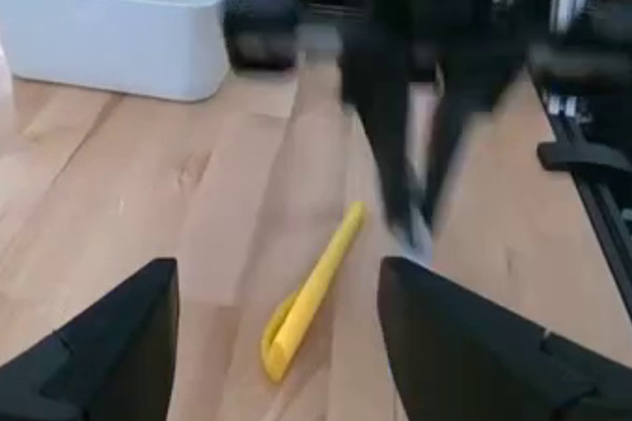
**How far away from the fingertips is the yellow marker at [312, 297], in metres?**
around 0.201m

